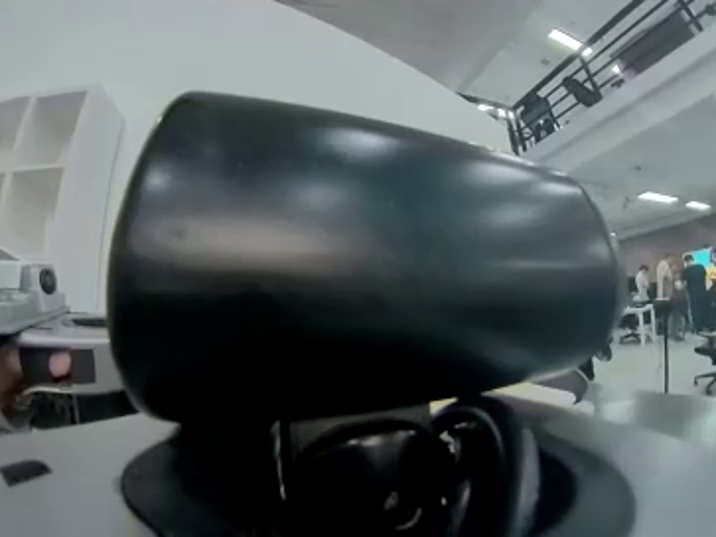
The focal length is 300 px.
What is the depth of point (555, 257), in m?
0.078
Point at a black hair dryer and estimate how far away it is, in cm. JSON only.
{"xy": [361, 267], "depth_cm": 6.1}
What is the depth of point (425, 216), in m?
0.068
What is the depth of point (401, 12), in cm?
367.8
